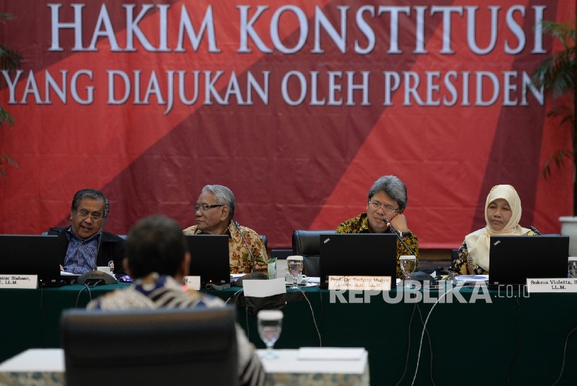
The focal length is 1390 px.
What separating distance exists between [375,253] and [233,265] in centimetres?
159

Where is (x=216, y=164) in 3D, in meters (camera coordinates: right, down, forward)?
(-0.52, -0.21, 10.06)

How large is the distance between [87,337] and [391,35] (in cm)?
757

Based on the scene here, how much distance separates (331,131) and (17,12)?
7.92 feet

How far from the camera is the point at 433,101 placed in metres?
9.99

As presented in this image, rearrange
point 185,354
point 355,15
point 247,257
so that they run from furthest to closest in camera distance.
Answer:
point 355,15 → point 247,257 → point 185,354

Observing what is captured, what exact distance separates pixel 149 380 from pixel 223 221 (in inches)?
183

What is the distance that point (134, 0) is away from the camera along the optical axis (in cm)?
998

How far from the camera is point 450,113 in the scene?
998 cm

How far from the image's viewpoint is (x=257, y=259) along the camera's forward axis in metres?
7.21

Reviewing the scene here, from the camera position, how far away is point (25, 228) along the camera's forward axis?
10.2 m

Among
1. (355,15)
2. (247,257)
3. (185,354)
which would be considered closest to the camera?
(185,354)

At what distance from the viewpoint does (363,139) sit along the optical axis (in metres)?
10.00

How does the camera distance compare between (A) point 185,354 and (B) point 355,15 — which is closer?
(A) point 185,354

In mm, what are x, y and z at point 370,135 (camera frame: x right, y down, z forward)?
(592, -417, 9992)

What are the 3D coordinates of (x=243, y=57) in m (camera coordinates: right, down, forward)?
(-0.32, -0.97, 9.96)

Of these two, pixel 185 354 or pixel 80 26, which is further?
pixel 80 26

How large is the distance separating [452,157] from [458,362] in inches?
175

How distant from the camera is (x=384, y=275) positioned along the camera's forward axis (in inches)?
224

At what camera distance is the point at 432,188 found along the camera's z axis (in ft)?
33.0

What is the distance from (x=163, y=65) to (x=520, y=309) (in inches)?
193

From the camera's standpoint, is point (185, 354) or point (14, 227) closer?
point (185, 354)

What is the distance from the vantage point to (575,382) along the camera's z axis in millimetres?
5645
